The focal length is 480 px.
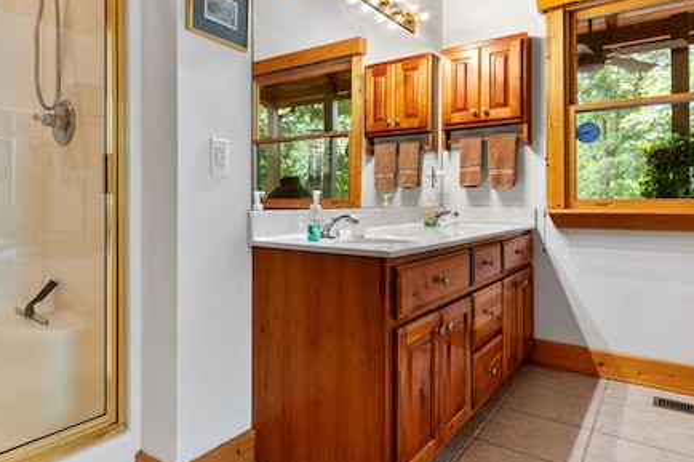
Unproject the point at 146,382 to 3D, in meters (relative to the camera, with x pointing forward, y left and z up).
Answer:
(1.64, 0.69, -0.52)

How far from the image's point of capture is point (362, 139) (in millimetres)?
2439

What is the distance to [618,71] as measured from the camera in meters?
2.92

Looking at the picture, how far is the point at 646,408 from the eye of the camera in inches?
101

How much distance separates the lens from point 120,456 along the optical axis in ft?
5.25

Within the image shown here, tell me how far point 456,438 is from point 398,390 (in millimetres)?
752

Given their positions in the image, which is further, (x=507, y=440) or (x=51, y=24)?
(x=507, y=440)

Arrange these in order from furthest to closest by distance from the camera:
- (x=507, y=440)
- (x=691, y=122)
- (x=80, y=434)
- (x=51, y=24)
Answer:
1. (x=691, y=122)
2. (x=507, y=440)
3. (x=51, y=24)
4. (x=80, y=434)

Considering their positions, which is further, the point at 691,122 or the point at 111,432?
the point at 691,122

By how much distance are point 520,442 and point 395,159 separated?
1.47m

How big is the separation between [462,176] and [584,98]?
822 millimetres

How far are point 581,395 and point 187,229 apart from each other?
7.34 feet

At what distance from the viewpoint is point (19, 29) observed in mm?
1847

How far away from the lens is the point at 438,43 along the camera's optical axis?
330cm

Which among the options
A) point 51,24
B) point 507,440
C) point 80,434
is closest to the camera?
point 80,434

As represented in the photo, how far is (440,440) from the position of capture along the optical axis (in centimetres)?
185

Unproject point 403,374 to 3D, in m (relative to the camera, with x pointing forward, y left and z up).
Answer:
(1.59, -0.17, -0.45)

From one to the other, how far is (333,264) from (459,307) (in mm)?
643

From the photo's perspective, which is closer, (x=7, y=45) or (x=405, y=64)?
(x=7, y=45)

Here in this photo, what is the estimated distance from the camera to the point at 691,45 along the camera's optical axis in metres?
2.74

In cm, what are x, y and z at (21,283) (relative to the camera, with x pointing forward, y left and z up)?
(190, 136, -22)

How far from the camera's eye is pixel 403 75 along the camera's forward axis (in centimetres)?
283

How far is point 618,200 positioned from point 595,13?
110 cm
